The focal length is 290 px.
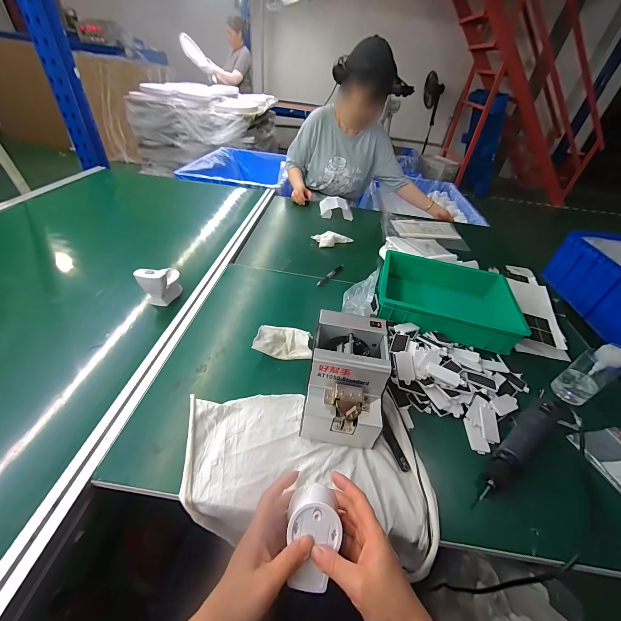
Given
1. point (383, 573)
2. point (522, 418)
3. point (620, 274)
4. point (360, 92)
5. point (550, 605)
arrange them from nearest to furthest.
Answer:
1. point (383, 573)
2. point (522, 418)
3. point (550, 605)
4. point (360, 92)
5. point (620, 274)

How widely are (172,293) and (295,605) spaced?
26.54 inches

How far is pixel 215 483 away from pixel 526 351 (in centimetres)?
73.8

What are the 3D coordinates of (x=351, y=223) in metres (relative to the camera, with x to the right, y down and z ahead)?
(0.163, -0.350, 1.144)

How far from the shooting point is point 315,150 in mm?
1274

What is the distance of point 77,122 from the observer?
146.8 cm

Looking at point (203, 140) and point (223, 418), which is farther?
point (203, 140)

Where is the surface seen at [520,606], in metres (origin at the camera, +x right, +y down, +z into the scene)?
(0.455, 0.641, 0.618)

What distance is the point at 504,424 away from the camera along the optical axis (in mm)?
532

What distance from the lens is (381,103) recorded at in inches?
45.24

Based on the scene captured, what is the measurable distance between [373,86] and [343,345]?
1134mm

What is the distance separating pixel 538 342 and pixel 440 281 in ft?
0.97

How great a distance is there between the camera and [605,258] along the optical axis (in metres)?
1.69

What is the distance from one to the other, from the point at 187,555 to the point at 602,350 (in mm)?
913

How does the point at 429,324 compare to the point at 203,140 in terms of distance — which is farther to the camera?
the point at 203,140

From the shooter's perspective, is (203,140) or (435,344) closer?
(435,344)

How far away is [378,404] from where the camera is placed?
46.3 cm

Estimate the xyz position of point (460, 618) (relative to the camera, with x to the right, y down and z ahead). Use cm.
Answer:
(32.8, 67.1, 62.1)

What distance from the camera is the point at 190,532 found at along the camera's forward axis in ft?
1.95

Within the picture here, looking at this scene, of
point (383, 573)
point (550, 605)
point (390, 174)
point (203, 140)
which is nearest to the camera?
point (383, 573)

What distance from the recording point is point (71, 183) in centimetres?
113.9

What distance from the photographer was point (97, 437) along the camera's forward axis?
17.84 inches

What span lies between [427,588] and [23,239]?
4.800ft
